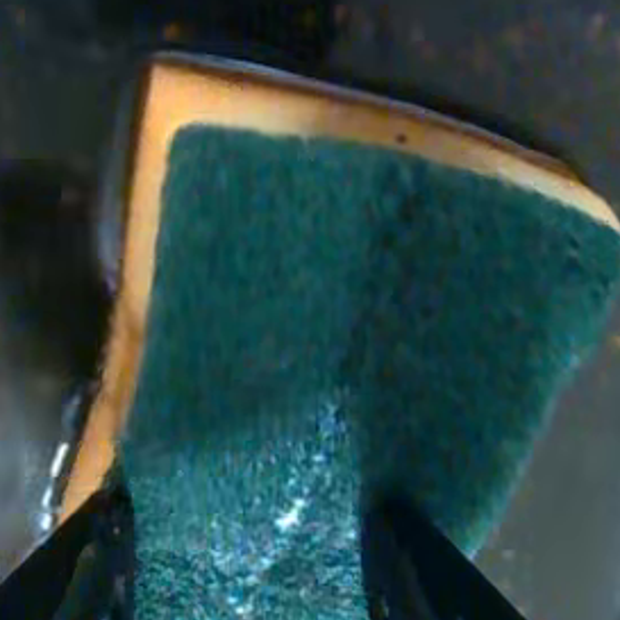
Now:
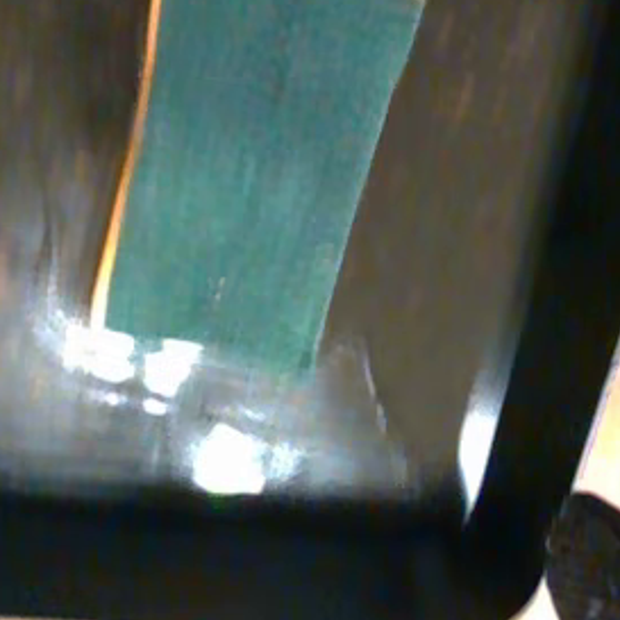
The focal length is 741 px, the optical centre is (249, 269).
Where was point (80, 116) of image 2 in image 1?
[7, 352]
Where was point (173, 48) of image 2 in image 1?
[167, 319]
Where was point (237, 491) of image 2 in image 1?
out of view
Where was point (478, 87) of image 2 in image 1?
out of view
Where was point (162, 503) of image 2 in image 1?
out of view
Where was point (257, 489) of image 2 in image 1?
out of view
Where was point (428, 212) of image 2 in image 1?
[553, 483]
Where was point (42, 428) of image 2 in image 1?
out of view
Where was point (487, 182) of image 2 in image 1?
out of view
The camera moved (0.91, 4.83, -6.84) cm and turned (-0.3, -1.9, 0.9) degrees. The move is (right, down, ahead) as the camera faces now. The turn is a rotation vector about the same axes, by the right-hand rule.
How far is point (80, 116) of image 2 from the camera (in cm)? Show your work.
Same point in image 1: (7, 352)
Lens distortion: small
Corrected for the turn = (7, 352) rotated by (0.3, 1.9, -0.9) degrees = (35, 351)
Parallax in y = 351 − 116 = 235 px
Pixels from centre = 351 − 269 = 82 px
Depth = (focal length × move down − pixels from centre × move ahead) ÷ parallax = (741 × 4.83 − 82 × (-6.84)) ÷ 235 = (3579.03 − (-560.88)) ÷ 235 = 4139.91 ÷ 235 = 17.6 cm
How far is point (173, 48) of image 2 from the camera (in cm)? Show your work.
Same point in image 1: (167, 319)
Lens distortion: small
Corrected for the turn = (167, 319) rotated by (0.3, 1.9, -0.9) degrees = (193, 316)
Parallax in y = 316 − 48 = 268 px
Pixels from centre = 316 − 269 = 47 px
Depth = (focal length × move down − pixels from centre × move ahead) ÷ parallax = (741 × 4.83 − 47 × (-6.84)) ÷ 268 = (3579.03 − (-321.48)) ÷ 268 = 3900.51 ÷ 268 = 14.6 cm
